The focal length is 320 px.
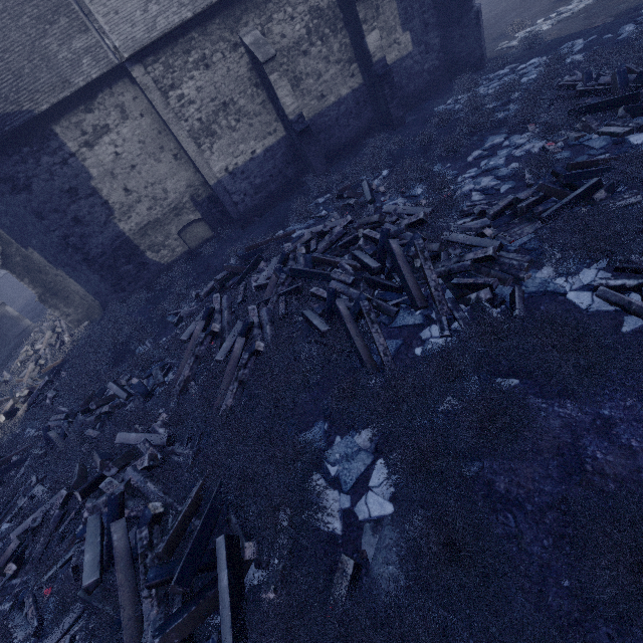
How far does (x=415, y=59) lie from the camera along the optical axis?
49.3 feet

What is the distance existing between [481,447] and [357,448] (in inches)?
64.7

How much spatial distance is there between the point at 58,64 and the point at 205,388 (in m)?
13.0

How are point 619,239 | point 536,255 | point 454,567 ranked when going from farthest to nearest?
point 536,255
point 619,239
point 454,567

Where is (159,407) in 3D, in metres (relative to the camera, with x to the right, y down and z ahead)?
(-3.70, 1.96, 7.34)

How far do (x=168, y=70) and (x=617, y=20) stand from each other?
16282 mm

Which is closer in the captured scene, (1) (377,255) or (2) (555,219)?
(2) (555,219)

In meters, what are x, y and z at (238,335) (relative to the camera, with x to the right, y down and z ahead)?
(-1.91, 0.31, 7.42)

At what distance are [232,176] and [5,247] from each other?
1021 centimetres

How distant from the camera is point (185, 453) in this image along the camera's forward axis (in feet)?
19.7

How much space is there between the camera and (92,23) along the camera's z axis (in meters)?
10.6

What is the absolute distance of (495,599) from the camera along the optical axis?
2871 millimetres

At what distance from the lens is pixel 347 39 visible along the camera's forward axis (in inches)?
533

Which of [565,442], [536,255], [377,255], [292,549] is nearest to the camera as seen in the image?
[565,442]

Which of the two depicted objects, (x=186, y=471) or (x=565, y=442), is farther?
(x=186, y=471)

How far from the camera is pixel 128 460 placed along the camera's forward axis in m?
6.16

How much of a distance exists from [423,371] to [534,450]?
1606 millimetres

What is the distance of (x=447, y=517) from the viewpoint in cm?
323

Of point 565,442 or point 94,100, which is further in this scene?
point 94,100

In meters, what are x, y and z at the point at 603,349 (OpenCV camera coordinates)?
(3.56, 0.35, 4.07)

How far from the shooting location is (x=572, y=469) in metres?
3.38

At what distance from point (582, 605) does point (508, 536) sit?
68 centimetres

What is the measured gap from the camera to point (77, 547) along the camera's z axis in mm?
5672
